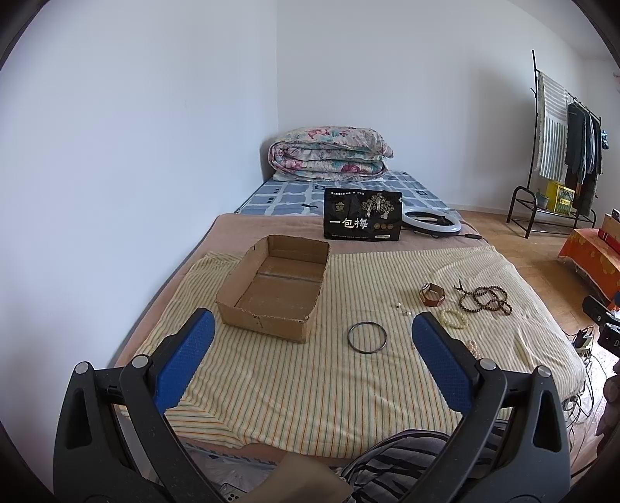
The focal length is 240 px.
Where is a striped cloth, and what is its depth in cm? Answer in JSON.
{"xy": [319, 397], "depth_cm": 29.1}
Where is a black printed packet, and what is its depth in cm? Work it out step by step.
Pixel: (353, 213)
Edges: (323, 213), (401, 216)
Size in the image = √((401 − 323)² + (216 − 213)²) = 78 px
Physical size ≈ 23.5 cm
Distance = focal length × physical size / size in the image = 240 × 23.5 / 78 = 72.3 cm
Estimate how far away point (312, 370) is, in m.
0.333
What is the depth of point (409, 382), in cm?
29.8
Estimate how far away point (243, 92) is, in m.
0.942
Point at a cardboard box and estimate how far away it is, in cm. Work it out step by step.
Pixel: (270, 294)
Edges: (228, 275), (319, 293)
Size in the image = √((319 − 228)² + (293 − 275)²) = 93 px
Physical size ≈ 18.8 cm
Distance = focal length × physical size / size in the image = 240 × 18.8 / 93 = 48.5 cm
